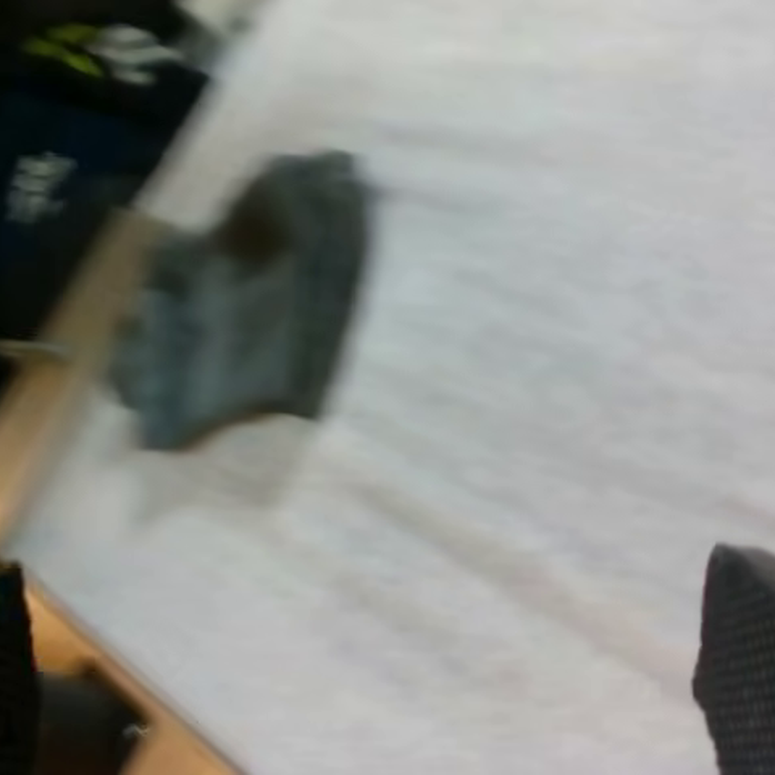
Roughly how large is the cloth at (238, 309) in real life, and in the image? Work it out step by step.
True size ≈ 17.0 cm
Endpoints: (204, 431), (282, 159)
Size in the image = √((282 - 204)² + (431 - 159)²) = 283 px
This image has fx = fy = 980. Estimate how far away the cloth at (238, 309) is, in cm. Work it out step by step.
Distance from the camera = focal length × true size / size in the image = 980 × 17.0 / 283 = 58.9 cm
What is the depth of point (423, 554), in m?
0.443
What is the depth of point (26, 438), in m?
0.694
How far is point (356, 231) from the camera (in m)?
0.545
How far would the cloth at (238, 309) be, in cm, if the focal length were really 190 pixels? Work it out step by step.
Distance from the camera = focal length × true size / size in the image = 190 × 17.0 / 283 = 11.4 cm
